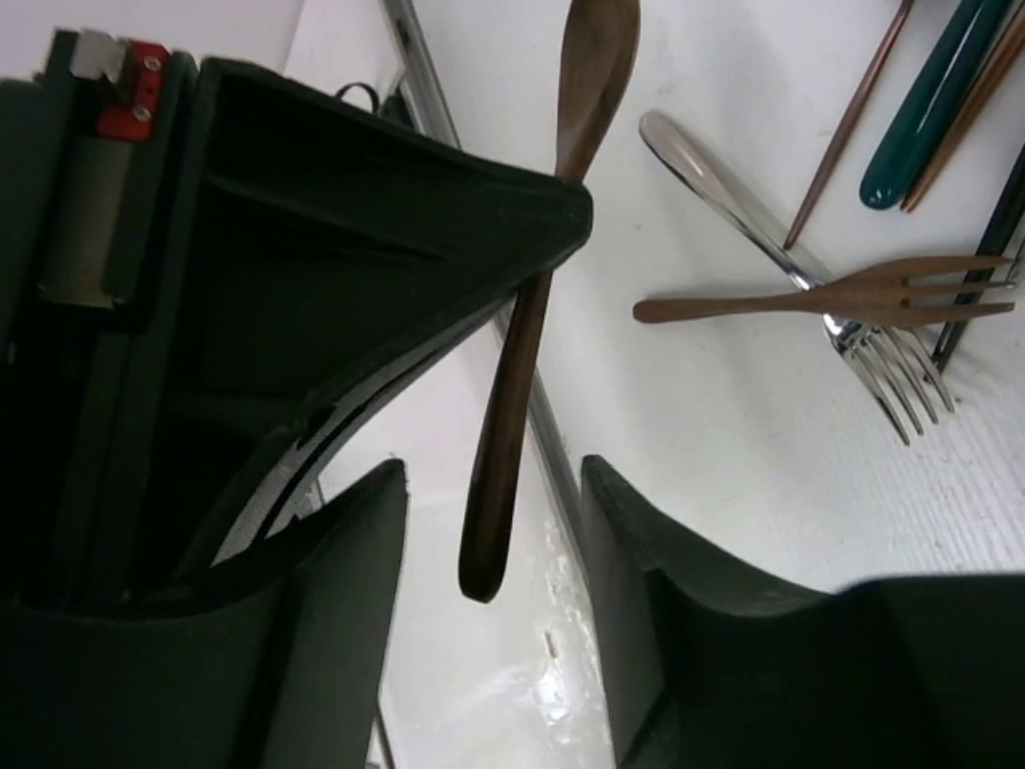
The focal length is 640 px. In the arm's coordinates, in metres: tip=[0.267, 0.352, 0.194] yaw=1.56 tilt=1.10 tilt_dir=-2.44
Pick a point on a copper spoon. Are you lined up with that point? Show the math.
Copper spoon: pixel (602, 28)
Going straight down, the gripper lands at: (493, 470)
Error right in the picture ≈ 0.000 m
Error up in the picture ≈ 0.107 m
Picture right, in the arm's axes = (cos(yaw), sin(yaw)) = (cos(1.56), sin(1.56)) = (0.011, 1.000)
Picture up, in the arm's axes = (-sin(yaw), cos(yaw)) = (-1.000, 0.011)
Move = error right × picture right + error up × picture up = 0.000 × (0.011, 1.000) + 0.107 × (-1.000, 0.011) = (-0.107, 0.001) m
Goal = tip + move = (0.267, 0.352) + (-0.107, 0.001) = (0.160, 0.353) m
Length of the move = √((-0.107)² + 0.001²) = 0.107 m
Lined up (within 0.02 m)? 0.107 ≥ 0.02, so no
